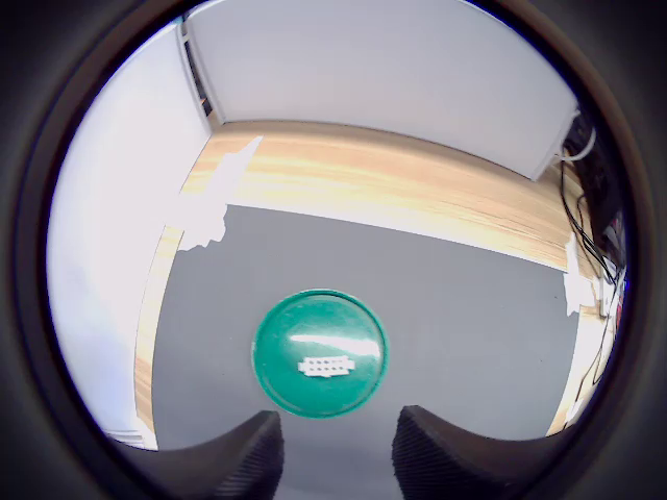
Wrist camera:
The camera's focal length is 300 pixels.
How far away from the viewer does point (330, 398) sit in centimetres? 16.6cm.
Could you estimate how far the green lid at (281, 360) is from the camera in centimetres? 17.6cm.
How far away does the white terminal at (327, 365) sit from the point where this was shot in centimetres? 17.4cm.
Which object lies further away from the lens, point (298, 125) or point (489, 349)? Point (298, 125).
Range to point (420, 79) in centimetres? 16.5cm.
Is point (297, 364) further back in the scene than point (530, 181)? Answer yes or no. No.
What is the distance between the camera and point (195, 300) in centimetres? 19.6cm.
